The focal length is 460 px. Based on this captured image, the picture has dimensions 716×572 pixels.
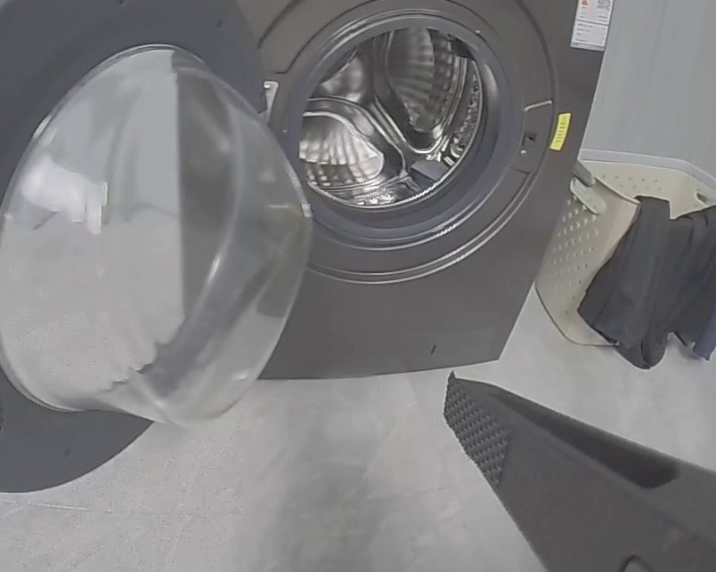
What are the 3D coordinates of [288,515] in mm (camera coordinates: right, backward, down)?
(-81, -657, 331)

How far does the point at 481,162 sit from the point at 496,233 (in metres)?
0.118

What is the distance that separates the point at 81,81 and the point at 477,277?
0.679m

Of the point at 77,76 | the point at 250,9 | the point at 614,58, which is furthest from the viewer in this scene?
the point at 614,58

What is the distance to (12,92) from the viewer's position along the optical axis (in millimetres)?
167

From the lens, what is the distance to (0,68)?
0.154m

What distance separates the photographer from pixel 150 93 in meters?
0.249

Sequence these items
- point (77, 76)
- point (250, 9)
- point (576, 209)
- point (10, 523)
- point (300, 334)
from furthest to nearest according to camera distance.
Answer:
point (576, 209), point (300, 334), point (10, 523), point (250, 9), point (77, 76)

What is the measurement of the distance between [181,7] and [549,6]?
0.487 meters

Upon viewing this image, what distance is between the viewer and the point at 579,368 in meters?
0.994

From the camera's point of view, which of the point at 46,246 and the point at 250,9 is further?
the point at 250,9

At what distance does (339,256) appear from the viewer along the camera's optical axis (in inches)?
26.93

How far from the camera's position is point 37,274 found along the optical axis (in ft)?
0.688

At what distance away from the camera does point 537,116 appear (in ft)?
2.083

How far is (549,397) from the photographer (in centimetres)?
92.2

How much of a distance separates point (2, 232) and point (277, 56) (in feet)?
1.302

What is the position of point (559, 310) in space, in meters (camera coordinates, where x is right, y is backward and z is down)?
(0.451, -1.070, 0.069)

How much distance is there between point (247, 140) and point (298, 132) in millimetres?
232

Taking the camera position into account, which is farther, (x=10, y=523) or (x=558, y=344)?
(x=558, y=344)

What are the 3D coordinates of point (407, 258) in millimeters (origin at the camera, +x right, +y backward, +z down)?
(74, -717, -40)

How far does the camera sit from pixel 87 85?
8.30 inches

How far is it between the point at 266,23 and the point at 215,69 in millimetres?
156

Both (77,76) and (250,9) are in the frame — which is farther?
(250,9)
